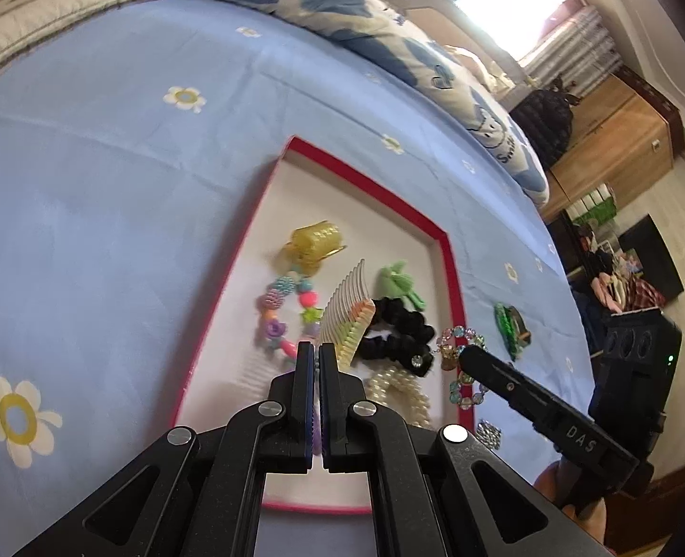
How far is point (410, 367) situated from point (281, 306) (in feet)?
0.348

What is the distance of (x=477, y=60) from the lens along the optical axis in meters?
1.212

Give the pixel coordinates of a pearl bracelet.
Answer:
(397, 392)

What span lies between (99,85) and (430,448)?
1.190ft

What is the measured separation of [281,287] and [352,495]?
0.473ft

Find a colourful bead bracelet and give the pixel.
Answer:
[287,316]

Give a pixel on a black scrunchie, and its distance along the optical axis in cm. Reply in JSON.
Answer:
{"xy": [404, 336], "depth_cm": 21.4}

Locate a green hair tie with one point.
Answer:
(399,285)

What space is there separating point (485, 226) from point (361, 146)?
303 millimetres

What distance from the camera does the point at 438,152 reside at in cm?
56.0

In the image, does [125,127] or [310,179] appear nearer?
[125,127]

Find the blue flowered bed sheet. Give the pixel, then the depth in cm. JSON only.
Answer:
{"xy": [90, 163], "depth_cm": 14.0}

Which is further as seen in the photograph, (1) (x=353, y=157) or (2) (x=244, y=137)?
(1) (x=353, y=157)

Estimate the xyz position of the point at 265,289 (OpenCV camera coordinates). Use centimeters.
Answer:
(-5.0, 0.8, 18.8)

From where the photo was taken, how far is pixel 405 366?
8.30 inches

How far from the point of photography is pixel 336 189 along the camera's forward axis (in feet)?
0.953

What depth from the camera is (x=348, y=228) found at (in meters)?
0.270

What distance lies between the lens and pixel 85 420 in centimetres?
8.5

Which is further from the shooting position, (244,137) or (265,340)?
(244,137)

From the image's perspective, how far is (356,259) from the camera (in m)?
0.256

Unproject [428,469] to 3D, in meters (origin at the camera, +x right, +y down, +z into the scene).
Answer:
(0.025, 0.051, 0.065)

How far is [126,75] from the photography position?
18.8 centimetres

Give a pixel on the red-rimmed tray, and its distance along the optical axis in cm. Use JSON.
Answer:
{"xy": [450, 268], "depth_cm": 30.9}
